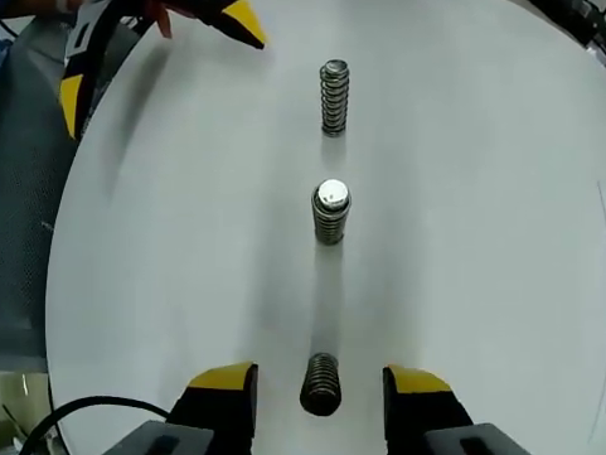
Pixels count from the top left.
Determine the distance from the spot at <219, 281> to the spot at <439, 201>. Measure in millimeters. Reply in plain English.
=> They're about 146 millimetres apart.
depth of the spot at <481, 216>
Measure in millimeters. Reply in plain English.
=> The spot at <481, 216> sits about 151 millimetres away.
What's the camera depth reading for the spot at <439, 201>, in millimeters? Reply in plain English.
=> It's 156 millimetres away.
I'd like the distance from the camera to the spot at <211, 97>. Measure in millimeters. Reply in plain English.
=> Roughly 193 millimetres from the viewpoint.
